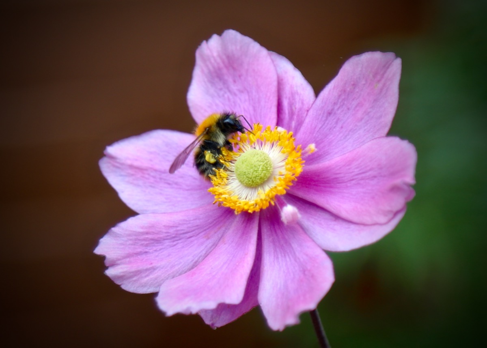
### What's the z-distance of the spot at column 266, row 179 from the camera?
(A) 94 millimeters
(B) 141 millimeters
(B)

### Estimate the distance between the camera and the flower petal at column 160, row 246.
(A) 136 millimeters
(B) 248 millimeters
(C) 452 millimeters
(A)

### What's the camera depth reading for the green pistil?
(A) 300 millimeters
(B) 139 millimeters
(B)

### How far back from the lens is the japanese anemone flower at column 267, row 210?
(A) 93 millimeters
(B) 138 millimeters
(B)

